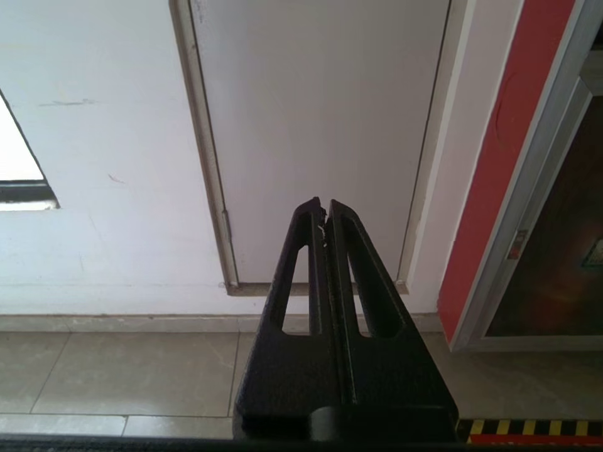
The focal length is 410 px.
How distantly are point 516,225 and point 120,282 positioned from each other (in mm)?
1092

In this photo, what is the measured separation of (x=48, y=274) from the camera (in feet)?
4.03

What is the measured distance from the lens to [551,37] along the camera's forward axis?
678 mm

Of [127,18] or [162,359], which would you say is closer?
[127,18]

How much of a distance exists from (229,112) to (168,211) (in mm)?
320

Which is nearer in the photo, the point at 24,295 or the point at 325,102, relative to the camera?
the point at 325,102

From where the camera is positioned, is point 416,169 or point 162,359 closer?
point 416,169

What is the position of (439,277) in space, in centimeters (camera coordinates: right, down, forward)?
(40.4, 15.1, 120.8)

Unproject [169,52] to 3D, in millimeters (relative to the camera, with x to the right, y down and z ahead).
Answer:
(-267, -351, 818)

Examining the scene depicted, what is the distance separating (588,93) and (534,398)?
0.88 meters

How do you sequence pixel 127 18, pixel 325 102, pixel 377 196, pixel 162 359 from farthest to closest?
pixel 162 359, pixel 377 196, pixel 325 102, pixel 127 18

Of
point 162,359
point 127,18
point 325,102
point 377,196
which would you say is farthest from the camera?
point 162,359

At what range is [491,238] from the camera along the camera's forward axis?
89.0 cm

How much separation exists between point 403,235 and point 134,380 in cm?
92.4

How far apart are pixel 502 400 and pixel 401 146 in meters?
0.79

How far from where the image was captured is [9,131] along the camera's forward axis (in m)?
1.01

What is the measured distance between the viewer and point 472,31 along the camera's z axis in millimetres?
792

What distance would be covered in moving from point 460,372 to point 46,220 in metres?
1.27

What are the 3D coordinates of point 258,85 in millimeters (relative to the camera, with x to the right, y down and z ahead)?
(-94, -307, 890)

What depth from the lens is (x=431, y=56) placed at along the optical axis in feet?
2.81

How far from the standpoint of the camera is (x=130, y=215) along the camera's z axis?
3.539ft

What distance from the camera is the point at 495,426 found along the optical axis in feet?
3.65

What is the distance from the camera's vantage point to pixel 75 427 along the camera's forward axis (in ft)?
3.70
